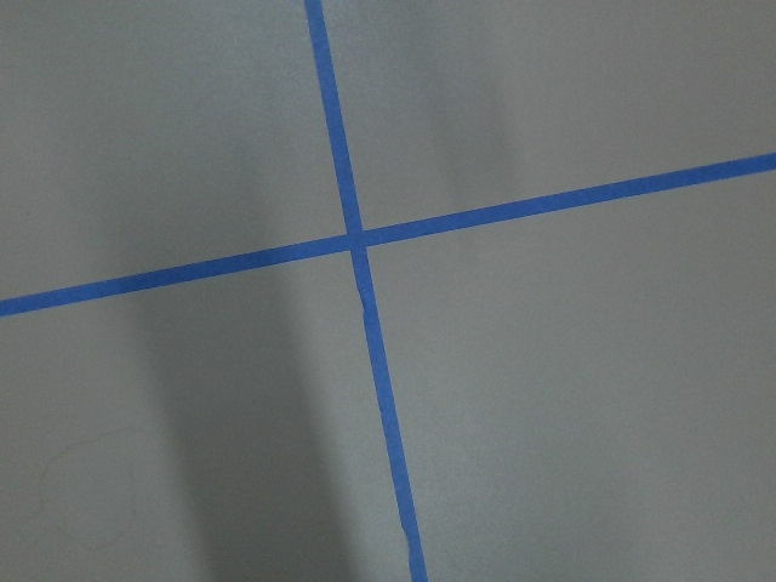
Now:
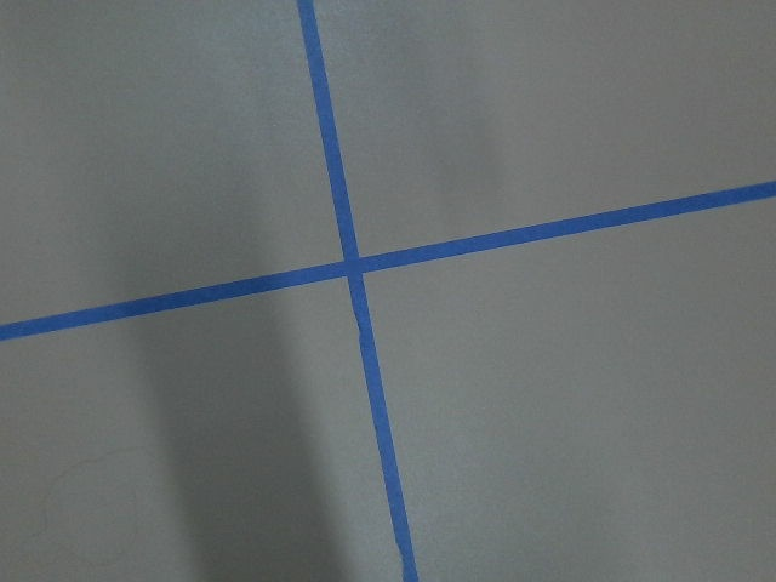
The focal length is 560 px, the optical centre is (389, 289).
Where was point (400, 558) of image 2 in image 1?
[406, 542]
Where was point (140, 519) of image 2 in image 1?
[140, 499]
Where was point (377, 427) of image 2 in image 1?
[382, 407]
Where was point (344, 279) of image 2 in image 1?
[347, 253]
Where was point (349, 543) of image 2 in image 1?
[354, 526]
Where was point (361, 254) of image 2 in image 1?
[365, 226]
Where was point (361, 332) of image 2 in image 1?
[366, 309]
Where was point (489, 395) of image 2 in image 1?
[499, 375]
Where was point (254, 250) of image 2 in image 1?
[254, 223]
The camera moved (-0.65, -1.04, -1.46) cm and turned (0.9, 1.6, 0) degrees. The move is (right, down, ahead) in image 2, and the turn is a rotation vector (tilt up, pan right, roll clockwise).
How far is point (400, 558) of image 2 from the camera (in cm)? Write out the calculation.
Same point in image 1: (406, 542)
Lens distortion: small
Corrected for the turn = (406, 542) rotated by (-0.9, -1.6, 0) degrees = (390, 553)
Disparity in x = 390 - 400 = -10 px
Pixels from centre = 390 - 389 = 1 px
Depth = (focal length · move right - pixels from centre · move ahead) / disparity = (560 · (-0.65) - 1 · (-1.46)) / (-10) = (-364 - (-1.46)) / (-10) = -362.54 / (-10) = 36.3 cm
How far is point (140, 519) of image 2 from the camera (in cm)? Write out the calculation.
Same point in image 1: (140, 499)
Lens distortion: small
Corrected for the turn = (140, 499) rotated by (-0.9, -1.6, 0) degrees = (119, 512)
Disparity in x = 119 - 140 = -21 px
Pixels from centre = 119 - 389 = -270 px
Depth = (focal length · move right - pixels from centre · move ahead) / disparity = (560 · (-0.65) - (-270) · (-1.46)) / (-21) = (-364 - 394.2) / (-21) = -758.2 / (-21) = 36.1 cm
